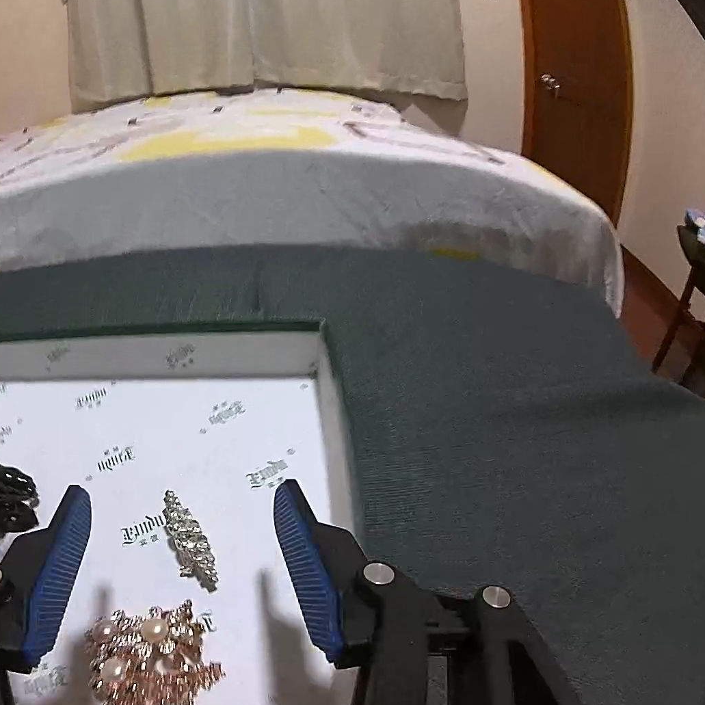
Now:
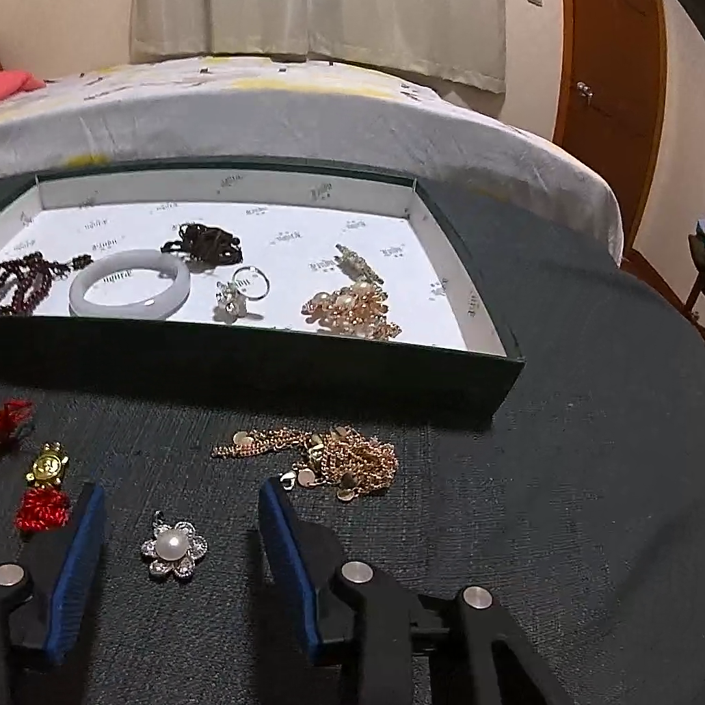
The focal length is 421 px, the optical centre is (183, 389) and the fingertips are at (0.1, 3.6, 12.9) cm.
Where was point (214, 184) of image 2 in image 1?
[42, 359]
